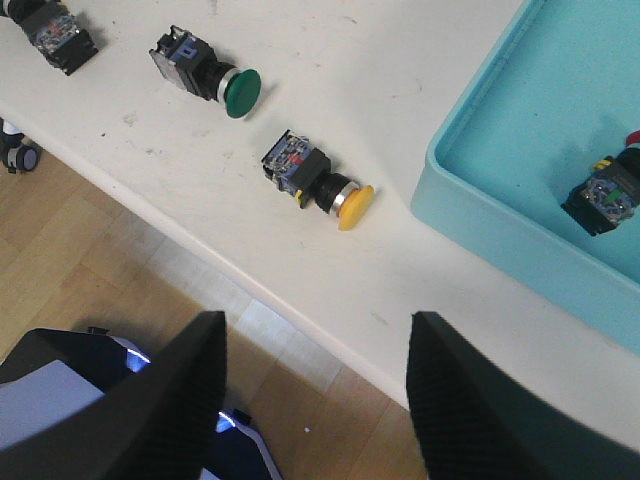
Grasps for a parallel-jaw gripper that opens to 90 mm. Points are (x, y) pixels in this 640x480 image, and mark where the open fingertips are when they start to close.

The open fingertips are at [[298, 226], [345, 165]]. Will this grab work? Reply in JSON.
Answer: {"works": true}

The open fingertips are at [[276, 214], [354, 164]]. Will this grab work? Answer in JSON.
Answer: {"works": true}

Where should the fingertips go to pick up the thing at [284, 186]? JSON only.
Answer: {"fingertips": [[290, 219], [338, 159]]}

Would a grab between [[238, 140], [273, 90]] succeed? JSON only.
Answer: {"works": false, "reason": "misses"}

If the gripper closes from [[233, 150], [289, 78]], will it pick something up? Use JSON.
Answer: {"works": false, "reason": "misses"}

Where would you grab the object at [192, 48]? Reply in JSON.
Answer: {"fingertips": [[186, 104], [226, 57]]}

